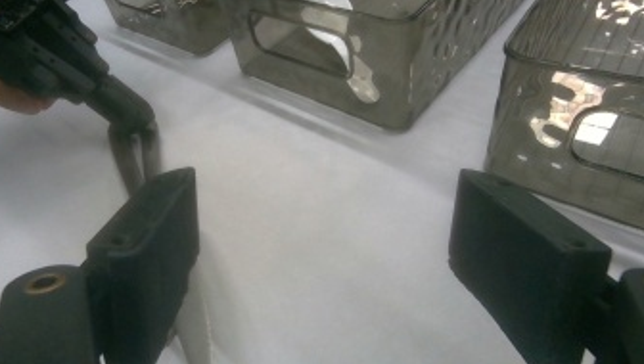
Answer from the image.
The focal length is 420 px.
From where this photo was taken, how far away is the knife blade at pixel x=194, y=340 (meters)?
Roughly 0.19 m from the viewpoint.

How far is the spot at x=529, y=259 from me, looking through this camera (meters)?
About 0.08 m from the camera.

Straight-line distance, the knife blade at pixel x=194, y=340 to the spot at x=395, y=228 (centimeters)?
About 11 cm apart.

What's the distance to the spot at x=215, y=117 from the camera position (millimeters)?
I'd estimate 296 mm.

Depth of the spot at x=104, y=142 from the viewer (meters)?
It's about 0.29 m away.

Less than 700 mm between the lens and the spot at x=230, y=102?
Yes

